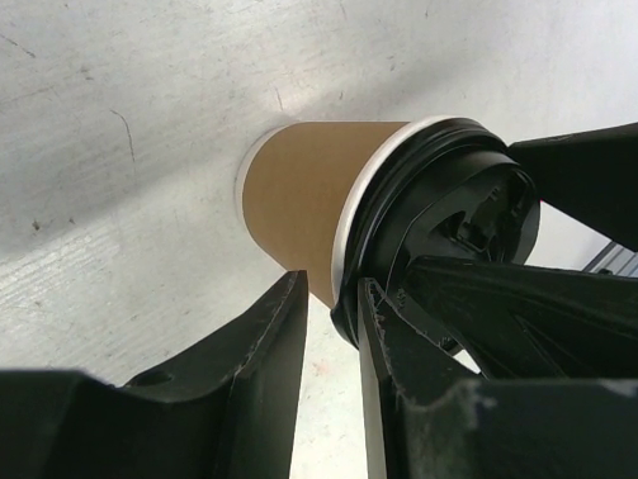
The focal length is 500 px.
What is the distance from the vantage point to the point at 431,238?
15.2 cm

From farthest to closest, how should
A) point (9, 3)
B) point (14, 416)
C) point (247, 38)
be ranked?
point (247, 38), point (9, 3), point (14, 416)

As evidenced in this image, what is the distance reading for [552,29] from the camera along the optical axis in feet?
1.103

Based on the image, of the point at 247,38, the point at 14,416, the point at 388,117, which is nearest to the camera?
the point at 14,416

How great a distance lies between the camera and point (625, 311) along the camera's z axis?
0.100 meters

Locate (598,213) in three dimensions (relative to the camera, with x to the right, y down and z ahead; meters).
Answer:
(0.105, -0.010, 0.180)

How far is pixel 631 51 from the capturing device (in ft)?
1.365

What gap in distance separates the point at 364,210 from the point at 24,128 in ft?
0.388

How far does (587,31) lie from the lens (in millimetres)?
364

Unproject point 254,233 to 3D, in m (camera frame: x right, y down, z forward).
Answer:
(-0.029, -0.003, 0.226)

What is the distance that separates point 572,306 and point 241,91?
15.9 centimetres

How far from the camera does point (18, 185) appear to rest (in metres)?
0.175

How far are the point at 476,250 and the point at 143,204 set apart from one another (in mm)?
130

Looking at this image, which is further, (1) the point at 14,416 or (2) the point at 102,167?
(2) the point at 102,167

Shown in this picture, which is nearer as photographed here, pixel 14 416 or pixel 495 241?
pixel 14 416

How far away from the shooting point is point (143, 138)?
196mm

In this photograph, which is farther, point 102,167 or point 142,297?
point 142,297

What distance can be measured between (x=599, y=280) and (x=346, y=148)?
0.088m

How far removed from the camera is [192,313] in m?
0.232

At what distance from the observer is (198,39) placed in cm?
19.6

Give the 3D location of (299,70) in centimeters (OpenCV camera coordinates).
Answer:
(-0.9, -7.7, 22.7)

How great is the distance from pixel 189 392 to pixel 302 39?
0.193m

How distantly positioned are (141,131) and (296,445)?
0.206 m
